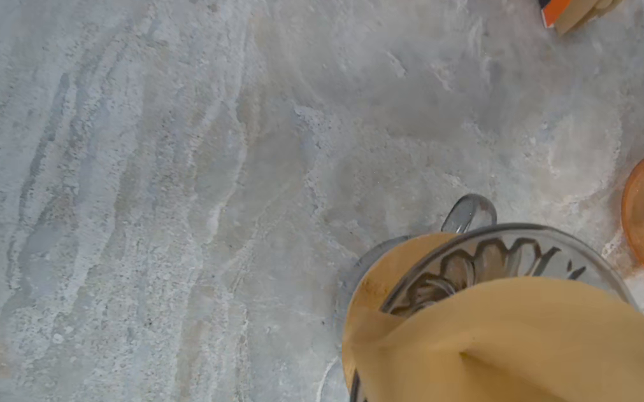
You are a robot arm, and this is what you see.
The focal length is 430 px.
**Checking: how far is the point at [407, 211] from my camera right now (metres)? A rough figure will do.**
0.31 m

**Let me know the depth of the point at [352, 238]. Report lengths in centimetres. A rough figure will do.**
31 cm

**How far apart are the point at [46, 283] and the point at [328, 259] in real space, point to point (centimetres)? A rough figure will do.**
18 cm

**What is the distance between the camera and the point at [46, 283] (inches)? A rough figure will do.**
12 in

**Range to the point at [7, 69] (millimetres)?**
330 mm

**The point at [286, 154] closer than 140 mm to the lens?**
no

